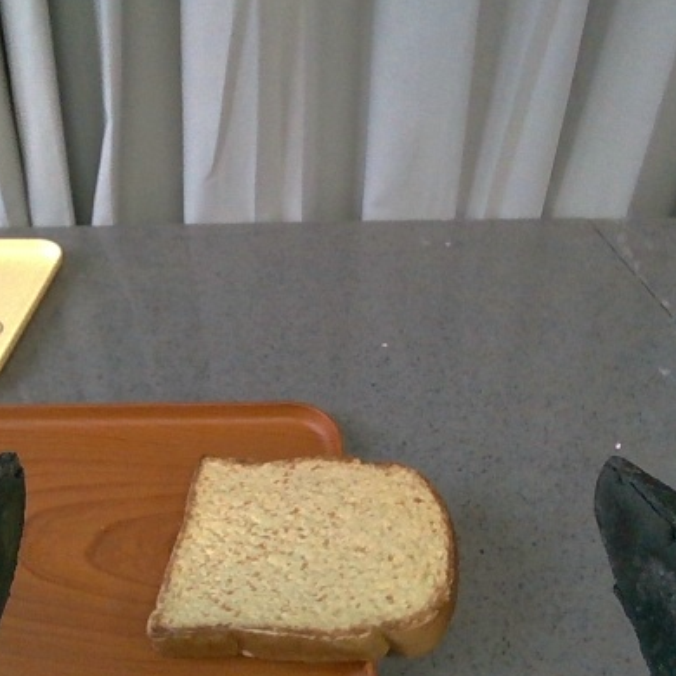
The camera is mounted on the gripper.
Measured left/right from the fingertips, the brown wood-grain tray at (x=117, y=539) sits 8.4 centimeters to the left.
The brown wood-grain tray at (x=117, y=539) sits 38.1 centimeters from the camera.
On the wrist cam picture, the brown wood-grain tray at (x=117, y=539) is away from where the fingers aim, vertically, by 22.7 centimeters down.
